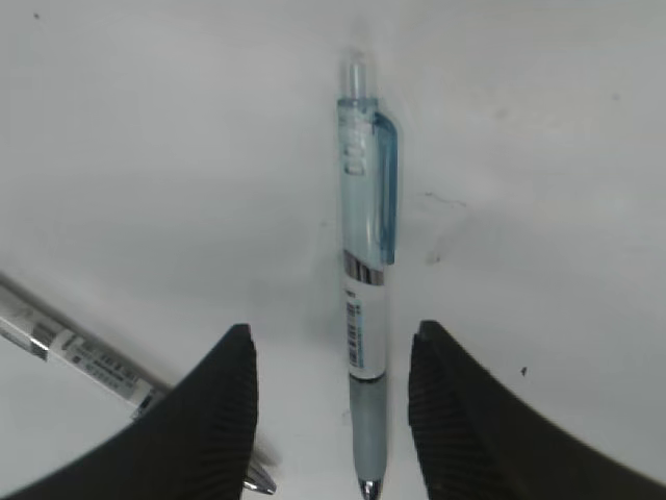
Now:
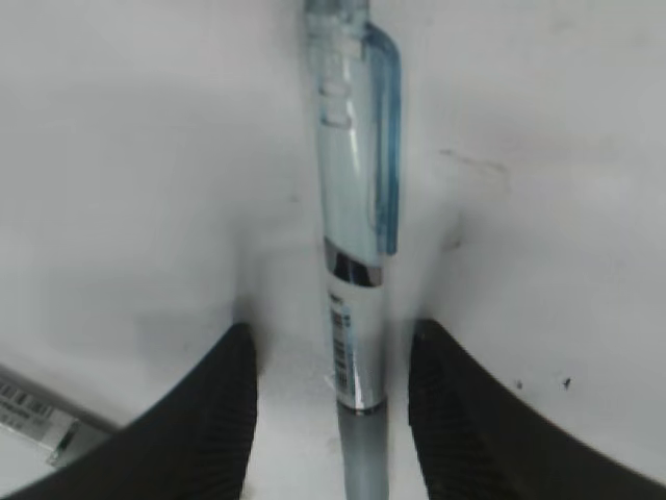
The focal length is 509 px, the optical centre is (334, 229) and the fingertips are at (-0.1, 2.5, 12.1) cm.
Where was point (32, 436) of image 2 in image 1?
[123, 396]
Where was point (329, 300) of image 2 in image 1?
[345, 294]
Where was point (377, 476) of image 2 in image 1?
[377, 435]
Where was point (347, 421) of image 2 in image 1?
[355, 389]
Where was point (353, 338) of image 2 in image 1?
[362, 322]
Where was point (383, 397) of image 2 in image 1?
[384, 370]
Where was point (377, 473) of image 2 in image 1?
[378, 432]
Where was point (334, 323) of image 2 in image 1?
[348, 311]
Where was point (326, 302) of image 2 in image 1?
[343, 295]
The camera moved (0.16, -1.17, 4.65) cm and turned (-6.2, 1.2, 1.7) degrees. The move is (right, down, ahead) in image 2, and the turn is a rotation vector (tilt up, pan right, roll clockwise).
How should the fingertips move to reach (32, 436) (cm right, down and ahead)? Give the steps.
Match in image 1: (123, 396)
Lens distortion: small
Without the rotation = (123, 396) rotated by (6.2, -1.2, -1.7) degrees = (121, 344)
Shift in y = 344 - 436 = -92 px
Pixels from centre = 344 - 229 = 115 px
Depth = (focal length · move down - pixels from centre · move ahead) / shift = (509 · (-1.17) - 115 · 4.65) / (-92) = (-595.53 - 534.75) / (-92) = -1130.28 / (-92) = 12.3 cm
Right of the camera = (x - centre x) · depth / focal length = (32 - 334) · 12.3 / 509 = -7.3 cm
Down from the camera = (y - centre y) · depth / focal length = (436 - 229) · 12.3 / 509 = 5.0 cm
From the fingertips = (right, down, depth) - fingertips = (-7.3, 5.0, 12.3) - (-0.1, 2.5, 12.1) = (-7.2, 2.5, 0.2) cm
Between the fingers? no
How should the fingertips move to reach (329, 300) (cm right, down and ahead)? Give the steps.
Match in image 1: (345, 294)
Lens distortion: small
Without the rotation = (345, 294) rotated by (6.2, -1.2, -1.7) degrees = (335, 238)
Shift in y = 238 - 300 = -62 px
Pixels from centre = 238 - 229 = 9 px
Depth = (focal length · move down - pixels from centre · move ahead) / shift = (509 · (-1.17) - 9 · 4.65) / (-62) = (-595.53 - 41.85) / (-62) = -637.38 / (-62) = 10.3 cm
Right of the camera = (x - centre x) · depth / focal length = (329 - 334) · 10.3 / 509 = -0.1 cm
Down from the camera = (y - centre y) · depth / focal length = (300 - 229) · 10.3 / 509 = 1.4 cm
From the fingertips = (right, down, depth) - fingertips = (-0.1, 1.4, 10.3) - (-0.1, 2.5, 12.1) = (0.0, -1.1, -1.8) cm
Between the fingers? maybe
